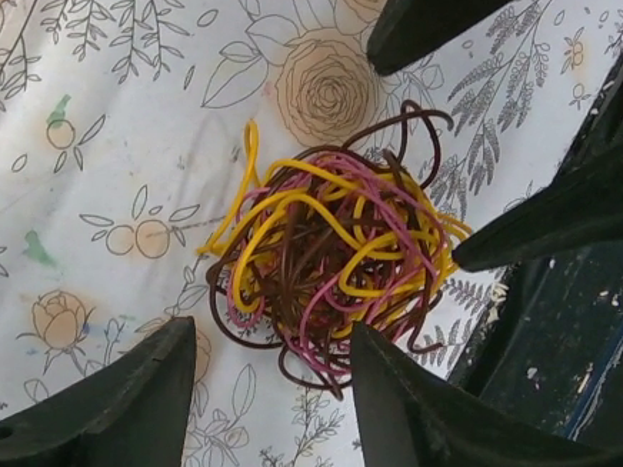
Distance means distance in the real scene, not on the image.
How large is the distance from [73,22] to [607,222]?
147mm

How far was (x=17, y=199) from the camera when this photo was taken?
0.530 ft

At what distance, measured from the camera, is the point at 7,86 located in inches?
6.13

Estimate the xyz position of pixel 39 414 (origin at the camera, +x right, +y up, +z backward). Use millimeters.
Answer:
(-40, -27, -79)

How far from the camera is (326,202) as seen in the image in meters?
0.15

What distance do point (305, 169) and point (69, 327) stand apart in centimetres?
9.1

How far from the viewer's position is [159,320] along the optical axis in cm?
18.5

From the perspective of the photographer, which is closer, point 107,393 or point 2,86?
point 107,393

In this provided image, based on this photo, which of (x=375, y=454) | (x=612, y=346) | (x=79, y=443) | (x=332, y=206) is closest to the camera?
(x=79, y=443)

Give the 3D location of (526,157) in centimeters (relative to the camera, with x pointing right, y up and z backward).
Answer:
(8.7, 3.1, -23.6)

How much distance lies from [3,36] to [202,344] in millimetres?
112

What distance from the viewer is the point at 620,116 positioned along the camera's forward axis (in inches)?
10.14

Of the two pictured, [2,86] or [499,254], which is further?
[2,86]

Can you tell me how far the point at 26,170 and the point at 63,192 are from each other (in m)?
0.01

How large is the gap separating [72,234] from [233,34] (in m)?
0.08

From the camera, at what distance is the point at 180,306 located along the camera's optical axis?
18.7cm

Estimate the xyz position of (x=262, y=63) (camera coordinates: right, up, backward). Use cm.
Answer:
(-1.6, 5.5, -18.5)

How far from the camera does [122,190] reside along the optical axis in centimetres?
17.3

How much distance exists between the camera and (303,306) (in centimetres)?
15.8

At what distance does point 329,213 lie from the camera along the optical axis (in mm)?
146

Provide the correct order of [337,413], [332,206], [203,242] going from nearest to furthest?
[332,206] → [203,242] → [337,413]

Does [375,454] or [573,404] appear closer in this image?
[375,454]

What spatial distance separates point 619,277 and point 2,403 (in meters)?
0.27
